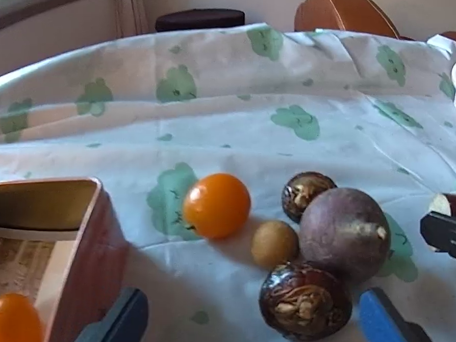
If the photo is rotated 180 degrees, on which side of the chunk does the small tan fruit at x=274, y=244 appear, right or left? right
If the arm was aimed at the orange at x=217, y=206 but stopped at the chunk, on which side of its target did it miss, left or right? right
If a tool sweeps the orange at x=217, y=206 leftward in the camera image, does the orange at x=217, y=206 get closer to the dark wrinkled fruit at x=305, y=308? no
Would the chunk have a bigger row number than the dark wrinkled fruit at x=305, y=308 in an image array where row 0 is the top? no
